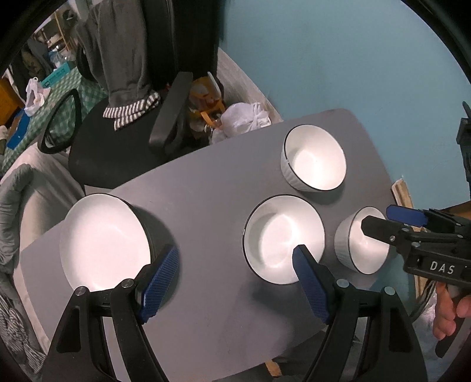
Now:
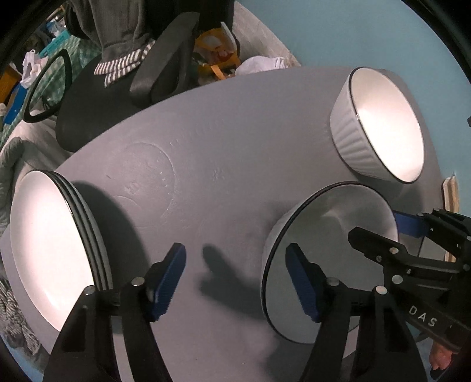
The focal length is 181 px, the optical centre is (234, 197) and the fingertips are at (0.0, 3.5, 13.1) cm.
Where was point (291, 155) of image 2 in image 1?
[255, 186]
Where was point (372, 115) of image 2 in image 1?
[310, 153]
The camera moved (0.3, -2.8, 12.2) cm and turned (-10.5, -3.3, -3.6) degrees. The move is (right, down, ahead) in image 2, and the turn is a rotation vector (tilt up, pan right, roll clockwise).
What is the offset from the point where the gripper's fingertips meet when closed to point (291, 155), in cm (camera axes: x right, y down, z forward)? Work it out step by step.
In image 1: (255, 186)
Lens distortion: too large to triangulate
Depth ≈ 14.7 cm
Right of the camera ≈ 4.8 cm
Down from the camera ≈ -3.6 cm
Offset = (right, down, depth) - fingertips = (4.8, -3.6, 14.7) - (0.0, 3.5, 13.1) = (4.8, -7.1, 1.6) cm
Between the fingers? no
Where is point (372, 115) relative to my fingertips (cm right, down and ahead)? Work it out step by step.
In image 1: (310, 153)
Lens distortion: too large to triangulate
Depth ≈ 13.7 cm
Right of the camera ≈ 14.8 cm
Down from the camera ≈ -8.9 cm
Offset = (right, down, depth) - fingertips = (14.8, -8.9, 13.7) - (0.0, 3.5, 13.1) = (14.8, -12.4, 0.6) cm
Between the fingers? no
